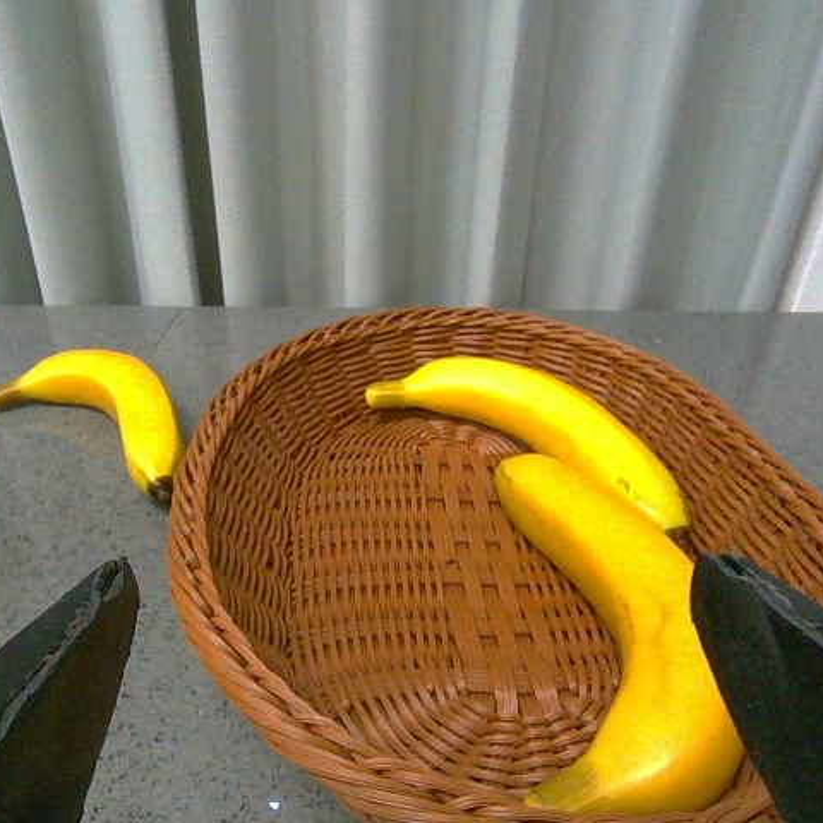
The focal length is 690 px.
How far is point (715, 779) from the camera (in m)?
0.19
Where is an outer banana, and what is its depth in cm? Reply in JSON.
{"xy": [626, 635], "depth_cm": 24.5}
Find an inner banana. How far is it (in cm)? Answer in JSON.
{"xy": [542, 422], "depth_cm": 37.1}
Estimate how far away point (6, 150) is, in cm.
61.5
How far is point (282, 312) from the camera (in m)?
0.63
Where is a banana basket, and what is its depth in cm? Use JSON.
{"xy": [251, 564], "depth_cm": 29.3}
